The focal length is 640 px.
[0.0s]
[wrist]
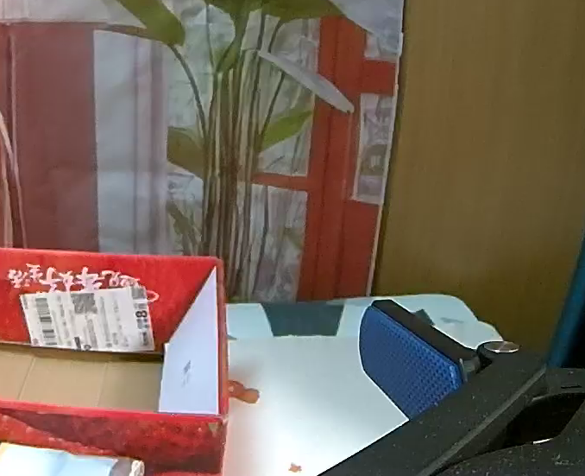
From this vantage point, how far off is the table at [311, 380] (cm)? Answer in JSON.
{"value_cm": 68.6}
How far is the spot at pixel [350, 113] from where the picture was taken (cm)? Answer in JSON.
{"value_cm": 84.7}
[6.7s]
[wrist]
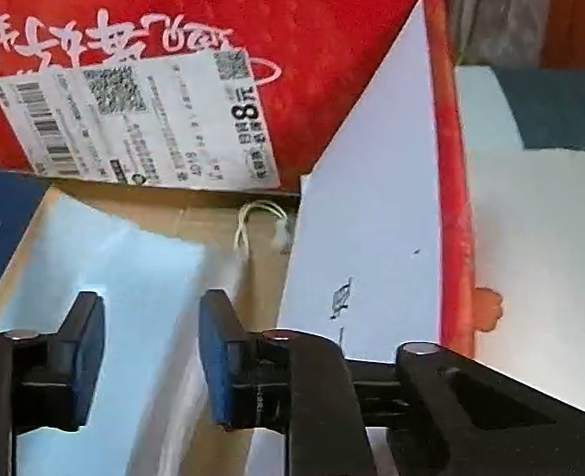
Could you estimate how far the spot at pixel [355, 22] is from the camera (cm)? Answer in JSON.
{"value_cm": 24.0}
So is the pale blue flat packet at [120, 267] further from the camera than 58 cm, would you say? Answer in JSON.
{"value": false}
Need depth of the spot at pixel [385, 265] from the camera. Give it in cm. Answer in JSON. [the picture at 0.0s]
{"value_cm": 95.1}
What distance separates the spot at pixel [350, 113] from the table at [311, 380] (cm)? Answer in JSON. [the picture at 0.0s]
{"value_cm": 35.8}
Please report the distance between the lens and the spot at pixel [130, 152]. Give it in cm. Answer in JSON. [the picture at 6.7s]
{"value_cm": 30.3}
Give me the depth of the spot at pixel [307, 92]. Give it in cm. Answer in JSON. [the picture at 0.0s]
{"value_cm": 82.6}
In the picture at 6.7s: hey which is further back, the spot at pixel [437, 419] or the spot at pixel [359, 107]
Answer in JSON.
{"value": "spot at pixel [359, 107]"}
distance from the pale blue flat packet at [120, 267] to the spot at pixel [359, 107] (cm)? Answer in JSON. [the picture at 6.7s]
{"value_cm": 12.8}
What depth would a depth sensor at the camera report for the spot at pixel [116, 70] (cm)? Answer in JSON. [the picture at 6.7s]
{"value_cm": 26.8}
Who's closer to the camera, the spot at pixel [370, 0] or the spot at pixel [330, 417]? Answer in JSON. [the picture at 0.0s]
{"value": "spot at pixel [330, 417]"}
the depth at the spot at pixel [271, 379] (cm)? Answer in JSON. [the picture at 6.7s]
{"value_cm": 9.6}
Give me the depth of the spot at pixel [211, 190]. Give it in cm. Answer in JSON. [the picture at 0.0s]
{"value_cm": 87.1}
